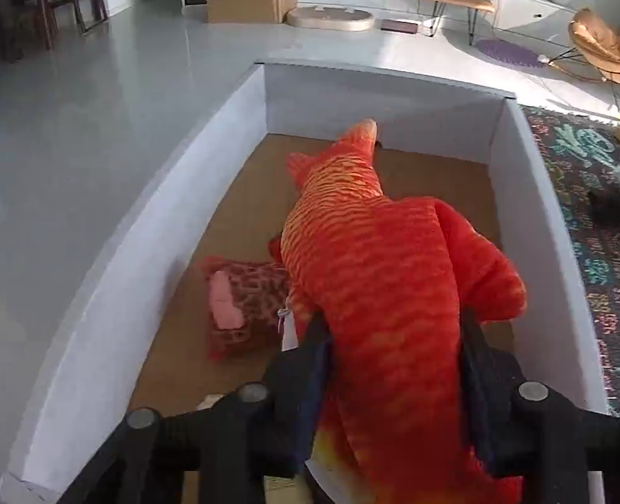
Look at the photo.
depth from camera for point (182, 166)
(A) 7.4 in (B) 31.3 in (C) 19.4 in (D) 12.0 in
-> (D) 12.0 in
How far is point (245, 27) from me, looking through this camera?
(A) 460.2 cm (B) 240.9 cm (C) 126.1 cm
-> (B) 240.9 cm
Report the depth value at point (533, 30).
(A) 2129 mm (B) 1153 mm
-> (A) 2129 mm
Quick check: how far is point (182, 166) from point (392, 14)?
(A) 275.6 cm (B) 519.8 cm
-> (A) 275.6 cm
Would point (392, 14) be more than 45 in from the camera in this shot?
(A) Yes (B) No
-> (A) Yes
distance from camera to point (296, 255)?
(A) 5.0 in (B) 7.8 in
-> (A) 5.0 in
